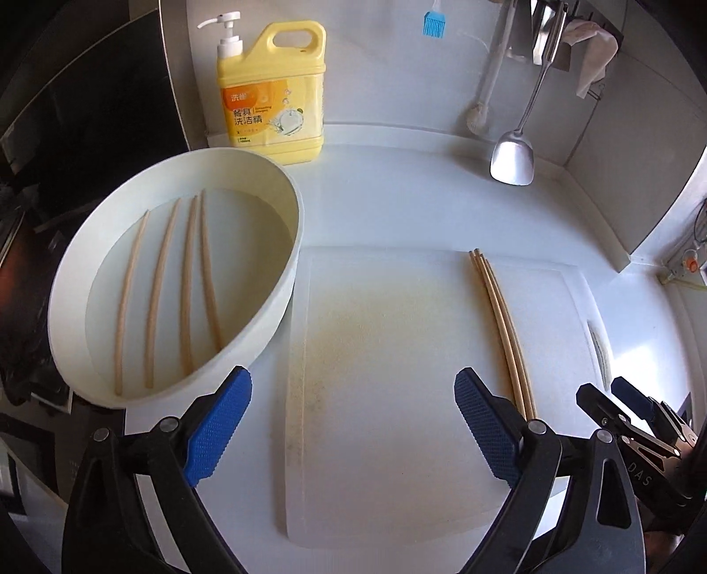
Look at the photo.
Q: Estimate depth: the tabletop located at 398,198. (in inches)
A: Approx. 13.2 inches.
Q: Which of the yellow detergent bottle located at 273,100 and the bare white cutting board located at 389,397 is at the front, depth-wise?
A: The bare white cutting board.
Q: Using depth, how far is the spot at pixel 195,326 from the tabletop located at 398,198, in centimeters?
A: Approx. 28.0 centimeters.
